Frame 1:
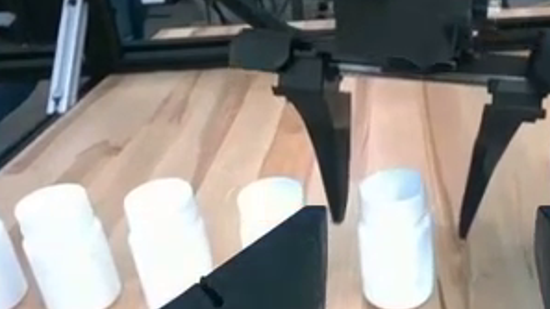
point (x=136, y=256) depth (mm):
351
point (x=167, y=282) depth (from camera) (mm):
350
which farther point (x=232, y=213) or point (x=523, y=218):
point (x=232, y=213)
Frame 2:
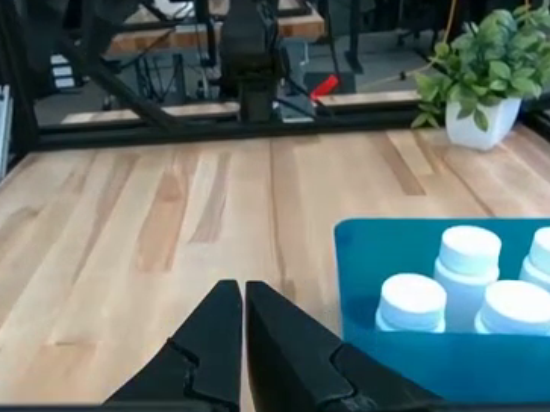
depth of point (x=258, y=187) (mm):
602
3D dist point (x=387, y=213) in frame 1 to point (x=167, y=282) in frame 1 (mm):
129
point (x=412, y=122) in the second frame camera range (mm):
747
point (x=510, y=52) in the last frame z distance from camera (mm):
612
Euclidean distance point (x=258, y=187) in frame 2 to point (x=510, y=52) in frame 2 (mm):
327
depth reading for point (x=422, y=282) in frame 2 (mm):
313
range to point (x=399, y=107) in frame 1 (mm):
577
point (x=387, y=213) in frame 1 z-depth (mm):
307
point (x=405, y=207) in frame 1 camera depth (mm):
305
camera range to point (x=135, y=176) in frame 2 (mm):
642
